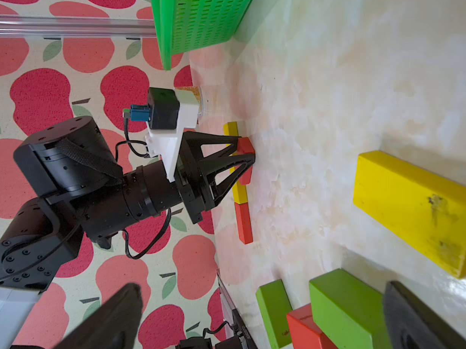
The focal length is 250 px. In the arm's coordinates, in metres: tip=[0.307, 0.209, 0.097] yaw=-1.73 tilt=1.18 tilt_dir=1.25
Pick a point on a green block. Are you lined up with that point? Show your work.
Green block: at (346, 303)
Spot straight below the gripper: (403, 247)
Gap right in the picture ~ -0.023 m
Gap up in the picture ~ -0.052 m
Picture right, in the arm's axes = (cos(yaw), sin(yaw)) = (cos(-1.73), sin(-1.73)) = (-0.159, -0.987)
Picture up, in the arm's axes = (-sin(yaw), cos(yaw)) = (0.987, -0.159)
Move = gap right * picture right + gap up * picture up = -0.023 * (-0.159, -0.987) + (-0.052) * (0.987, -0.159) = (-0.048, 0.031) m
Target = tip + move = (0.307, 0.209) + (-0.048, 0.031) = (0.259, 0.240) m
Distance to move = sqrt((-0.048)**2 + 0.031**2) = 0.057 m
Lined up (within 0.02 m)? 0.057 >= 0.02, so no
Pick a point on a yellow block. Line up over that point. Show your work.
Yellow block: at (442, 216)
Spot straight below the gripper: (403, 247)
Gap right in the picture ~ 0.013 m
Gap up in the picture ~ 0.023 m
Picture right, in the arm's axes = (cos(yaw), sin(yaw)) = (cos(-1.73), sin(-1.73)) = (-0.159, -0.987)
Picture up, in the arm's axes = (-sin(yaw), cos(yaw)) = (0.987, -0.159)
Move = gap right * picture right + gap up * picture up = 0.013 * (-0.159, -0.987) + 0.023 * (0.987, -0.159) = (0.021, -0.016) m
Target = tip + move = (0.307, 0.209) + (0.021, -0.016) = (0.328, 0.193) m
Distance to move = sqrt(0.021**2 + (-0.016)**2) = 0.026 m
Lined up already (within 0.02 m)? 0.026 >= 0.02, so no
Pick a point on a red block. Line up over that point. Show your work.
Red block: at (314, 345)
Spot straight below the gripper: (403, 247)
Gap right in the picture ~ -0.043 m
Gap up in the picture ~ -0.109 m
Picture right, in the arm's axes = (cos(yaw), sin(yaw)) = (cos(-1.73), sin(-1.73)) = (-0.159, -0.987)
Picture up, in the arm's axes = (-sin(yaw), cos(yaw)) = (0.987, -0.159)
Move = gap right * picture right + gap up * picture up = -0.043 * (-0.159, -0.987) + (-0.109) * (0.987, -0.159) = (-0.101, 0.060) m
Target = tip + move = (0.307, 0.209) + (-0.101, 0.060) = (0.206, 0.269) m
Distance to move = sqrt((-0.101)**2 + 0.060**2) = 0.117 m
Lined up already (within 0.02 m)? 0.117 >= 0.02, so no
